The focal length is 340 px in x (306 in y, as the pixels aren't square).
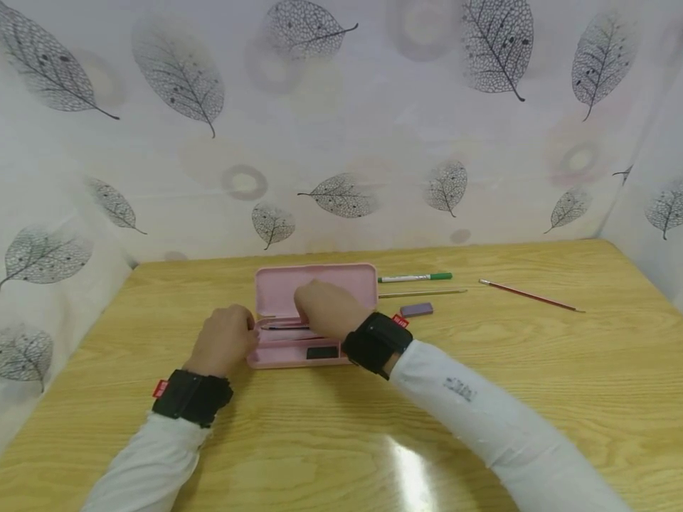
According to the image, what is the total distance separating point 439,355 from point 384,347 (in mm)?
62

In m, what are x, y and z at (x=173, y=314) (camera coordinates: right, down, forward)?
(-0.287, 0.113, 0.619)

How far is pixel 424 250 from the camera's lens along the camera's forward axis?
0.692 meters

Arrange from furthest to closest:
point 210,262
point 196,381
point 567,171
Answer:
point 210,262, point 567,171, point 196,381

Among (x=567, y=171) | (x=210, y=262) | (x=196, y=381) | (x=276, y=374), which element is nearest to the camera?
(x=196, y=381)

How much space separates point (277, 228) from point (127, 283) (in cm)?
29.8

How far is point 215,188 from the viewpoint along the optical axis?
1.987ft

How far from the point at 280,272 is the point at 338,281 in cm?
9.9

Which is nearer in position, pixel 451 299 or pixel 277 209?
pixel 451 299

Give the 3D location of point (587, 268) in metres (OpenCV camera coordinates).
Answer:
(0.483, 0.027, 0.611)

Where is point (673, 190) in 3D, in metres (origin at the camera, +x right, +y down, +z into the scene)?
(0.565, -0.125, 0.511)

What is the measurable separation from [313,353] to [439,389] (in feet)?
0.748

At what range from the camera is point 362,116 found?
1.636 ft

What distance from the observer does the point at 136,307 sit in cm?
63.4

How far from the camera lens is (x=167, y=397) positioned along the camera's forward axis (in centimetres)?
39.0

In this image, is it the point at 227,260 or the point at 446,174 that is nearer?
the point at 446,174

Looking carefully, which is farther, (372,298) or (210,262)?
(210,262)

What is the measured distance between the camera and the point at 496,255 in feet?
2.171

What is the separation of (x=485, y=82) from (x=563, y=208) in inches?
12.84

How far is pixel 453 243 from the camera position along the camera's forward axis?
68.3 centimetres

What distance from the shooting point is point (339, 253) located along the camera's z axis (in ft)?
2.306

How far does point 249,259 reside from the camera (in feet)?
2.334

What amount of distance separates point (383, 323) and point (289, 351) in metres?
0.202
